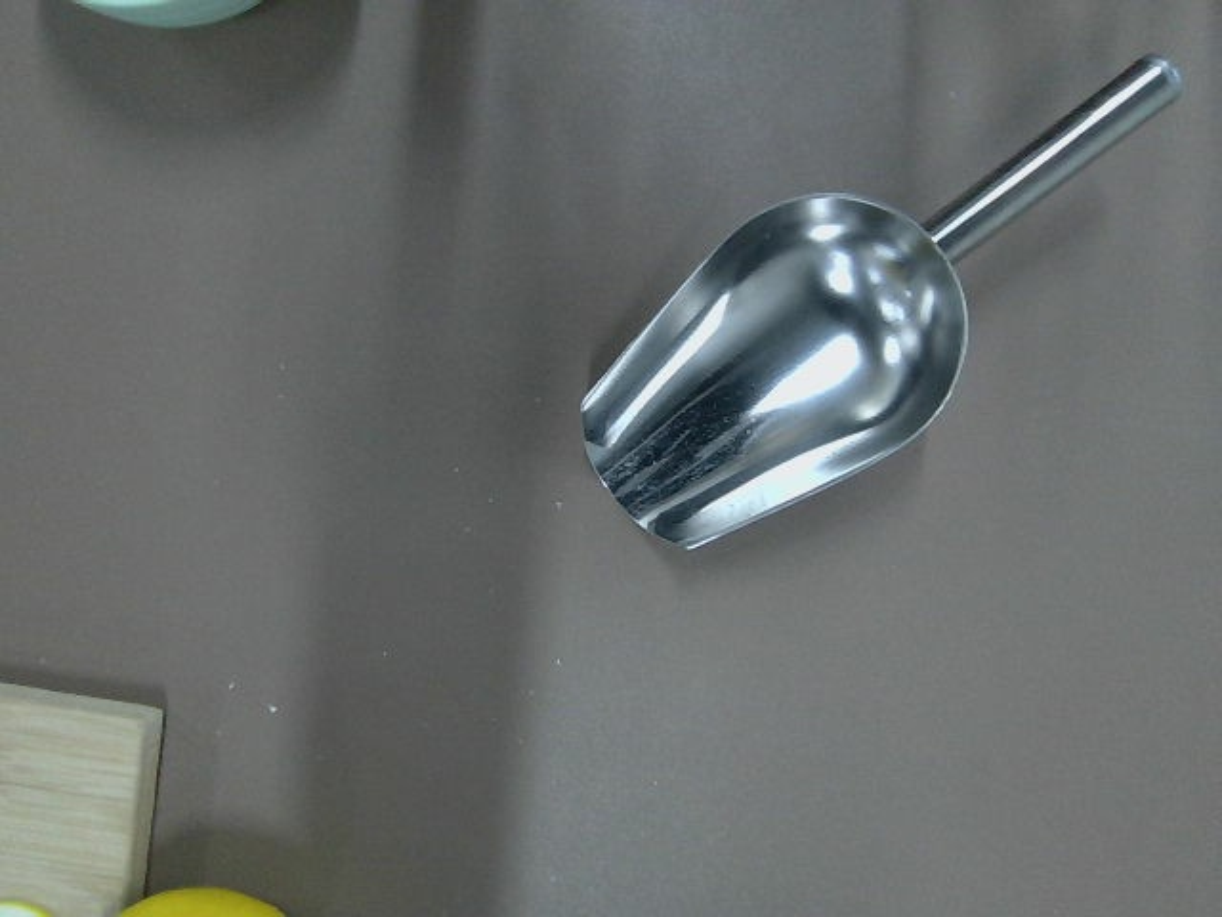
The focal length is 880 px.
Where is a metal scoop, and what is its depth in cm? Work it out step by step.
Location: (785, 363)
Opposite edges: (806, 197), (964, 355)
Span in the image = sqrt((964 - 806)^2 + (355 - 197)^2) = 223 px
Actual span: about 7.9 cm
Depth = focal length * actual span / span in the image = 880 * 7.9 / 223 = 31.2 cm
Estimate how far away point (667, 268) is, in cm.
35.6
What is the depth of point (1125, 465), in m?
0.347
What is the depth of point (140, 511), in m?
0.364
